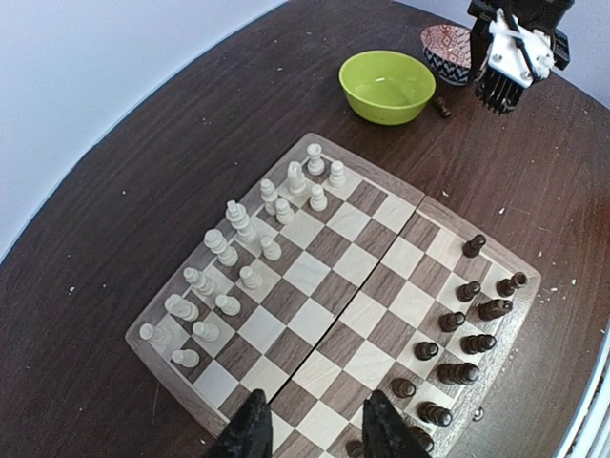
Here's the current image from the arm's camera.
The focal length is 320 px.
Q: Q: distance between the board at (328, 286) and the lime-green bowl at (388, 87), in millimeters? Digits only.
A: 272
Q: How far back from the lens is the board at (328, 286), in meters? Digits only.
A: 0.267
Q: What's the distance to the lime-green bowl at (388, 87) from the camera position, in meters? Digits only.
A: 0.376
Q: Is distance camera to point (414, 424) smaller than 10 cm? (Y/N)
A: N.
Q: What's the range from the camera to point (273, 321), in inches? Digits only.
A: 10.1
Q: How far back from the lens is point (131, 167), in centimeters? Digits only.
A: 37.6
